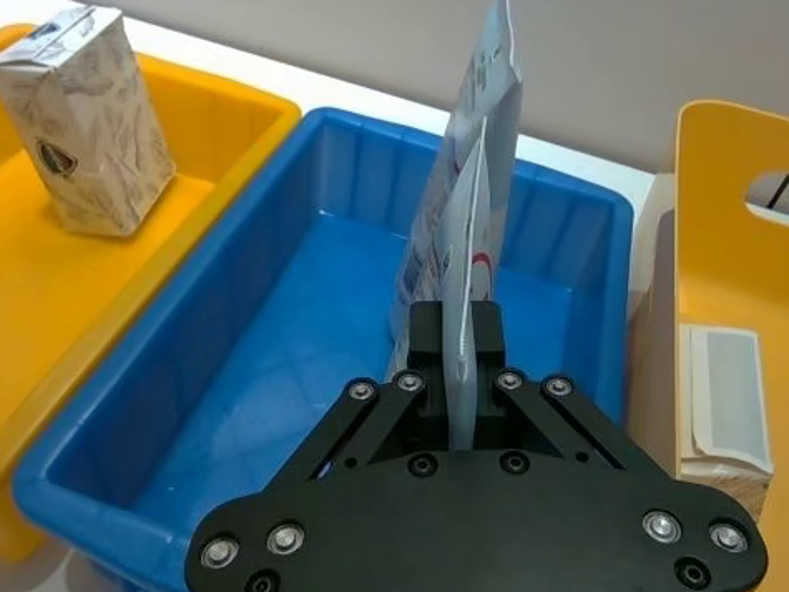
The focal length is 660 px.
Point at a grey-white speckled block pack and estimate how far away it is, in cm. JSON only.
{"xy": [83, 120], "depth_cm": 29.2}
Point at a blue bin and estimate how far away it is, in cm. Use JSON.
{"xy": [283, 346], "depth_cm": 31.5}
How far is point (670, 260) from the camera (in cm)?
25.1
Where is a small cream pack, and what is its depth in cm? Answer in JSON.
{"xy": [725, 396], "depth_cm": 21.1}
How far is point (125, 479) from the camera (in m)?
0.23
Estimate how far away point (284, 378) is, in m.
0.30
